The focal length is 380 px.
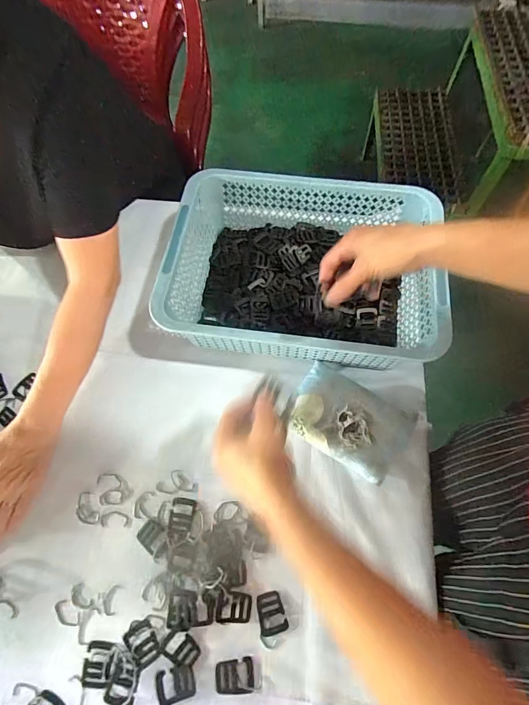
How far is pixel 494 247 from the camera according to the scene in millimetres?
332

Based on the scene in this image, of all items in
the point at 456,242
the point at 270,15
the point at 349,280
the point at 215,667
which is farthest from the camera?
the point at 270,15

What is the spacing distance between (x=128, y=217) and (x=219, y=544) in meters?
0.63

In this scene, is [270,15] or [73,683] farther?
[270,15]

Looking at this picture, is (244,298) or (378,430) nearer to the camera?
(378,430)

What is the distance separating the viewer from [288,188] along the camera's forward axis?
24.05 inches

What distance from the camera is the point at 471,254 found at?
339 millimetres

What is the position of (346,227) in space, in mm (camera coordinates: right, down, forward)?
(144, -218, 661)

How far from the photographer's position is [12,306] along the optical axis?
25.48 inches

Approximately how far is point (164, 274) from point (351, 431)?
0.33 meters

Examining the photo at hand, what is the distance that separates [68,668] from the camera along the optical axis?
0.43m

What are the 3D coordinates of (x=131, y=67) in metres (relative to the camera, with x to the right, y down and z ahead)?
(-0.357, -0.768, 1.022)

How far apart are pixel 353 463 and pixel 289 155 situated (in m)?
1.86

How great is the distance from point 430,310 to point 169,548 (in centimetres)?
46.2

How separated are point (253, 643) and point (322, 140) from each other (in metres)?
2.00

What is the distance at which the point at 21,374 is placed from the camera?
595mm

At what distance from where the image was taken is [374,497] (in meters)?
0.51

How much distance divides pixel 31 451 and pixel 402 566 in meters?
0.49

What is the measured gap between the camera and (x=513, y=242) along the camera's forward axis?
1.073 feet

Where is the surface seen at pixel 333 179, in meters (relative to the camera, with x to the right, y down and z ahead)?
(0.108, -0.270, 0.592)

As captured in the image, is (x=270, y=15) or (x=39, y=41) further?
(x=270, y=15)

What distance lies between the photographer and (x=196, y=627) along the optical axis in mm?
448

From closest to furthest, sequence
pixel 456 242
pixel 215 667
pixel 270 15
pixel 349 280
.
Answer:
pixel 456 242 → pixel 349 280 → pixel 215 667 → pixel 270 15
